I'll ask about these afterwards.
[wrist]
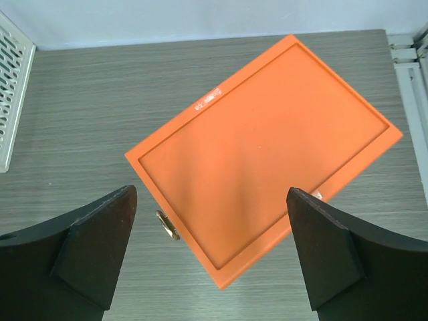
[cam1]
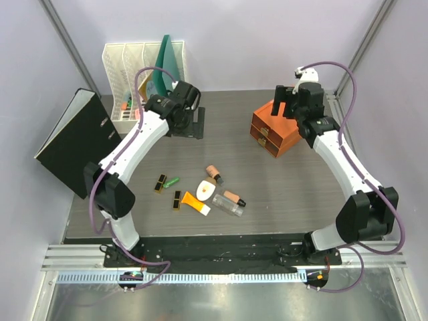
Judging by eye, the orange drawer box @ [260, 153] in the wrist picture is 25.9 centimeters from the camera.
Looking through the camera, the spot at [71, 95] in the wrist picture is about 46.5 centimeters away.
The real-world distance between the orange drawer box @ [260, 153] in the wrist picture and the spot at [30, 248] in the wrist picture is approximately 21.7 centimeters.
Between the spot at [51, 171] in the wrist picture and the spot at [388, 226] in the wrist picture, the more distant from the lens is the spot at [51, 171] in the wrist picture.
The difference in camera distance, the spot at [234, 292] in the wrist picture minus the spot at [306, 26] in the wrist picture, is -10.4 centimeters.
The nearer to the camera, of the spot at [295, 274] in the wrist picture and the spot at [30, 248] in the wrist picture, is the spot at [30, 248] in the wrist picture.
